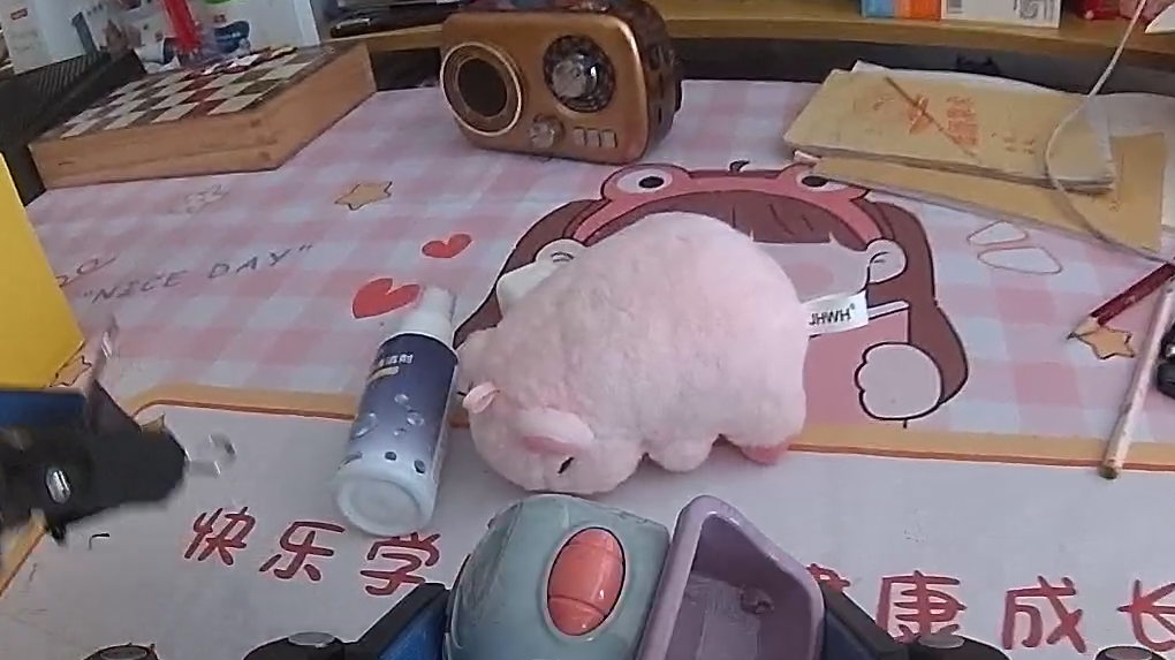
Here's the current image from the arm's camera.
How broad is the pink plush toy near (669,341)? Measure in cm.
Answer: About 7.1 cm across.
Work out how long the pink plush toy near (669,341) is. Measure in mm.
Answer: Around 105 mm long.
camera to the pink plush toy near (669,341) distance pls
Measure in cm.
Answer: It's about 24.4 cm away.
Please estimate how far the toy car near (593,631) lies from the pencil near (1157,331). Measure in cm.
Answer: I'd say 30.1 cm.
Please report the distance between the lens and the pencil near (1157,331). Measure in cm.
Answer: Roughly 30.4 cm.
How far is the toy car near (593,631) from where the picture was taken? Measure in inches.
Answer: The camera is 4.4 in from the toy car near (593,631).
